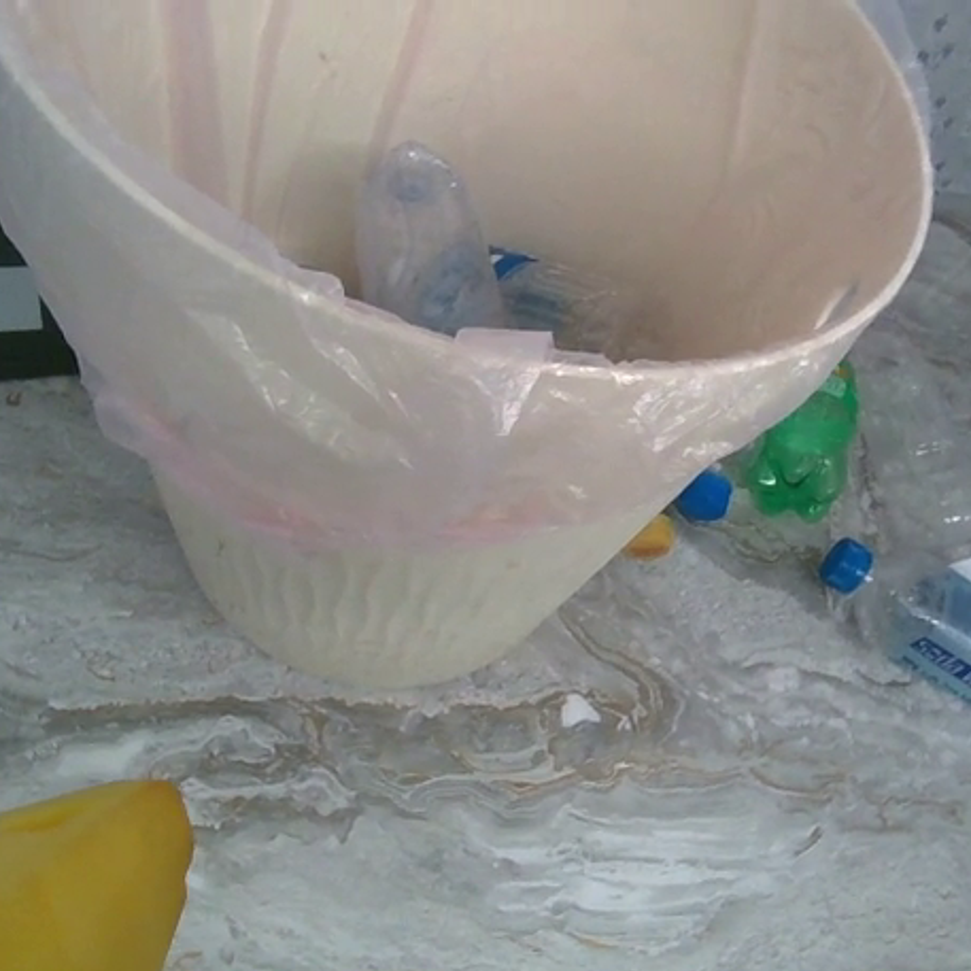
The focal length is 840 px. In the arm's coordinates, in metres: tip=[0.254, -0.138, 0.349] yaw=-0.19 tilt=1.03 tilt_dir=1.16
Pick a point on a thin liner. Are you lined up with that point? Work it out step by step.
Thin liner: at (326, 404)
Spot straight below the gripper: (352, 962)
Error right in the image ≈ -0.040 m
Error up in the image ≈ 0.085 m
Image right, in the arm's axes = (cos(yaw), sin(yaw)) = (cos(-0.19), sin(-0.19)) = (0.982, -0.189)
Image up, in the arm's axes = (-sin(yaw), cos(yaw)) = (0.189, 0.982)
Move = error right × image right + error up × image up = -0.040 × (0.982, -0.189) + 0.085 × (0.189, 0.982) = (-0.023, 0.091) m
Goal = tip + move = (0.254, -0.138) + (-0.023, 0.091) = (0.231, -0.047) m
Length of the move = √((-0.023)² + 0.091²) = 0.094 m
Lined up (within 0.02 m)? 0.094 ≥ 0.02, so no
